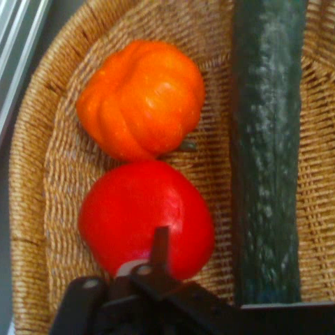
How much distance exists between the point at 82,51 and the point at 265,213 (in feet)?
0.542

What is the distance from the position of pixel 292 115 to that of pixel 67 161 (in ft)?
0.508

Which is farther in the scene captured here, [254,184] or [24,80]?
[24,80]

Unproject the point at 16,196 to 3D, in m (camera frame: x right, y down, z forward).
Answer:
(-0.089, 0.017, 0.254)

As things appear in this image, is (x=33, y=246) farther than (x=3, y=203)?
No

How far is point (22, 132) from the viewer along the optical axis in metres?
0.264

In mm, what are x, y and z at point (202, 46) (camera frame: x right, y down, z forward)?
(25, -86, 299)

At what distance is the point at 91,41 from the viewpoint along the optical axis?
0.916 ft

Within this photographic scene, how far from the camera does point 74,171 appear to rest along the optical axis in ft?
0.935

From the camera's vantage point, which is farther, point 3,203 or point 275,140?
point 3,203

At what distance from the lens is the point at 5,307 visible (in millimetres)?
325

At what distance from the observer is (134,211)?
0.714 ft

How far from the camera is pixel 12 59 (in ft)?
1.222

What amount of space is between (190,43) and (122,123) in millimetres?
92

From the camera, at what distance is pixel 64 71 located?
0.912 ft

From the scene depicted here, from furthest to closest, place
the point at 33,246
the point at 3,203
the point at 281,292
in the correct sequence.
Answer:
1. the point at 3,203
2. the point at 33,246
3. the point at 281,292

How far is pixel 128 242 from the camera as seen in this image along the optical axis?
21.4 cm

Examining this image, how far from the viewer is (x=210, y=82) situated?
30.1 cm

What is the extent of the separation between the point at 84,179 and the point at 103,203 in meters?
0.067

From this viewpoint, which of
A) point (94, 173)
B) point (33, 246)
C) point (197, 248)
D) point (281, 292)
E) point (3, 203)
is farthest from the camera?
point (3, 203)

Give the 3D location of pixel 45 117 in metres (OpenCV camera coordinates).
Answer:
(-0.079, -0.033, 0.277)

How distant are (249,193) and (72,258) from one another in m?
0.128

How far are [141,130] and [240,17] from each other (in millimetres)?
83
